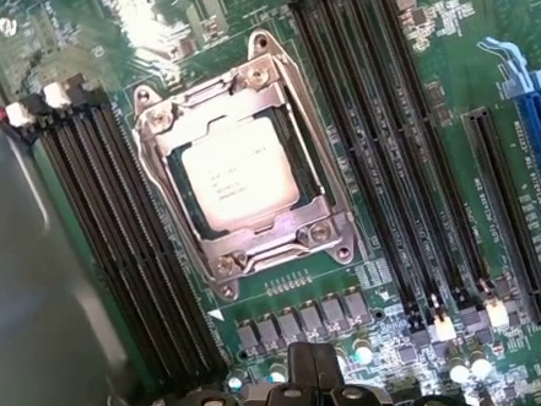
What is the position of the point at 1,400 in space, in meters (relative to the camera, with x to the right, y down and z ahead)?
(-0.097, 0.072, 0.171)

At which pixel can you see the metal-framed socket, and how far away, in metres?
(158, 129), 0.209 metres

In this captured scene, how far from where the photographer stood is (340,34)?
19.0 cm

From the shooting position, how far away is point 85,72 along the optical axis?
21.6 cm

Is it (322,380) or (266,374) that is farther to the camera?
(266,374)

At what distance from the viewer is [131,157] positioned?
8.53 inches

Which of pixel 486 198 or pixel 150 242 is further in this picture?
pixel 150 242

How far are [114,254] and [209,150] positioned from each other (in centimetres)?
6.9

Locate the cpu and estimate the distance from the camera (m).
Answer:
[232,171], 0.204 m

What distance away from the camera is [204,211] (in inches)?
8.25

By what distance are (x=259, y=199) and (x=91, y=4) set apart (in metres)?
0.111

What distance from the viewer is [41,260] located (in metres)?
0.212

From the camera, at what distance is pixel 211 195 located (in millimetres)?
207

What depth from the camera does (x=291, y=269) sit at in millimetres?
214

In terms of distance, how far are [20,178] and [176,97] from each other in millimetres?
82

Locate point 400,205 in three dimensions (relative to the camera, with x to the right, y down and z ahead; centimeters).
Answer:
(5.3, 0.1, 19.7)

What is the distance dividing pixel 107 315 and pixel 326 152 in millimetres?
134

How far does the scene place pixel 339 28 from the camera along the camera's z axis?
0.189 metres

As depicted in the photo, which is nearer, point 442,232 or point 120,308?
point 442,232
